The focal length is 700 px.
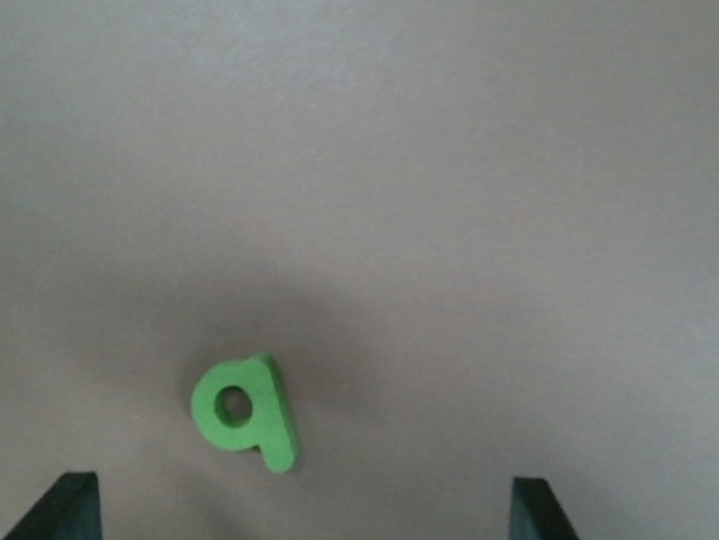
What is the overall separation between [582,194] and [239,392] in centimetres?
11.1

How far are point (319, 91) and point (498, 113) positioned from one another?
0.050 metres

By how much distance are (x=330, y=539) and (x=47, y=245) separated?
0.382 feet

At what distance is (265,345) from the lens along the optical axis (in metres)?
0.200

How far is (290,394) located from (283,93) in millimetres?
85

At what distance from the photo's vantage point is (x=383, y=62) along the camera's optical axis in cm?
19.0

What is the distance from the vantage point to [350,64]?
0.190 meters

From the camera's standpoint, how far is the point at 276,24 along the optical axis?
0.189m

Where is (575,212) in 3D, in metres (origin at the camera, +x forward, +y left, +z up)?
(0.195, -0.060, 0.016)

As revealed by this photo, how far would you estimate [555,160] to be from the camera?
19.4 centimetres

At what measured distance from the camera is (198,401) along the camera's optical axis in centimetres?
19.5

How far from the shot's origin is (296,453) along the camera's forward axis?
0.658 ft

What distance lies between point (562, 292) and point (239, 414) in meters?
0.098

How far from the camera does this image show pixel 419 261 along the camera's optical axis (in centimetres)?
19.7

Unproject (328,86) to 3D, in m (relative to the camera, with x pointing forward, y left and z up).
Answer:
(0.191, 0.008, 0.051)

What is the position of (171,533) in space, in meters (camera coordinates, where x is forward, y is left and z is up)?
(0.206, 0.055, -0.076)

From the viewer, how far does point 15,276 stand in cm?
19.7

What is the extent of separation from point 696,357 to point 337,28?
0.451 feet
